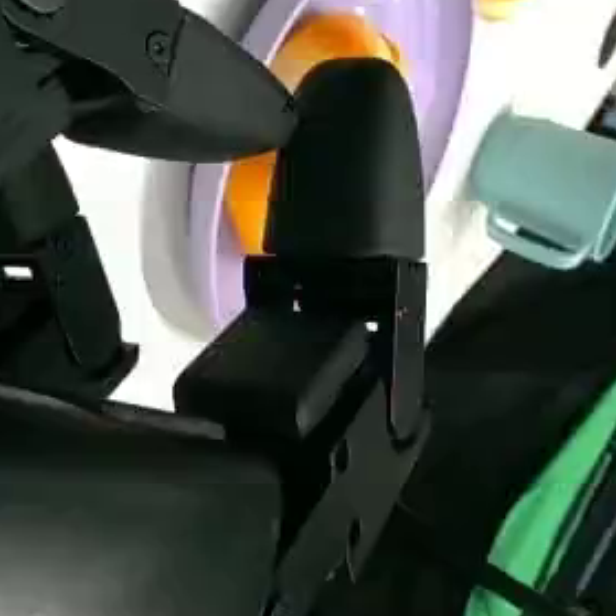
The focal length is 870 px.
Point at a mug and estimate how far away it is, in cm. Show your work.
Position in the image: (555, 184)
Edges: (529, 260), (573, 128)
Span in the image = √((573 - 529)² + (260 - 128)²) = 139 px
Real span ≈ 9.1 cm
Depth = focal length · real span / span in the image = 870 · 9.1 / 139 = 57.0 cm
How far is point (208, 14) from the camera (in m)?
0.287
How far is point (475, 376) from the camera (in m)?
0.993
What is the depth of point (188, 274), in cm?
34.0
